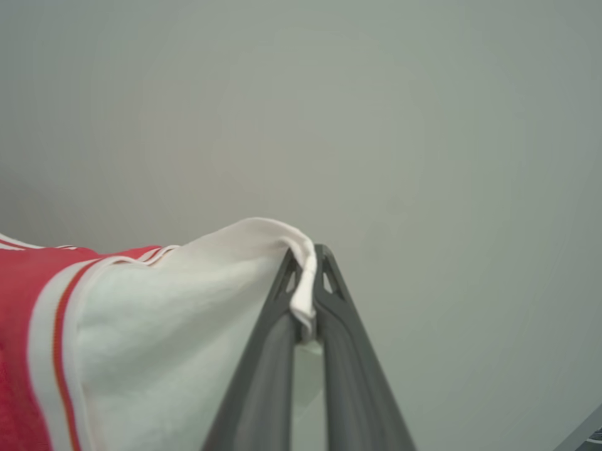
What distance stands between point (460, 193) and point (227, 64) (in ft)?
0.90

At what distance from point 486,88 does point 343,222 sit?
192 mm

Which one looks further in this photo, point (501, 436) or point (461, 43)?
point (501, 436)

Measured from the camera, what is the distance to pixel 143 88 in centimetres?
30.2

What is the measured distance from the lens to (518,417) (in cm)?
37.9

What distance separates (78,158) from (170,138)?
0.09 metres

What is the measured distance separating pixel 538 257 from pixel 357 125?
0.25m

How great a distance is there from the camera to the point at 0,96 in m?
0.30

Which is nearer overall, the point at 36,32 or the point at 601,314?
the point at 36,32

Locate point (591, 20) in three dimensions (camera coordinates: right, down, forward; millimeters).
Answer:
(294, -208, 296)

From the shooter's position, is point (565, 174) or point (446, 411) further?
point (446, 411)

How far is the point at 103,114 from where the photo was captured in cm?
30.2

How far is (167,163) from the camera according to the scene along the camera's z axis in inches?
12.22

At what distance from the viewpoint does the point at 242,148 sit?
322 millimetres

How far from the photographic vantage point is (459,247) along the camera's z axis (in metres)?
0.33

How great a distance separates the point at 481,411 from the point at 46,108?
58.7cm

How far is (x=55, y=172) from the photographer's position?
31.6 centimetres

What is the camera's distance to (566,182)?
12.68 inches

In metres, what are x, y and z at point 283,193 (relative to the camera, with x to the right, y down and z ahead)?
(-0.018, -0.033, 0.314)

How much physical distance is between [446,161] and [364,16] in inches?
6.41

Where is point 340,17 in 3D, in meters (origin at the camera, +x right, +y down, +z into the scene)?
(0.038, -0.202, 0.296)
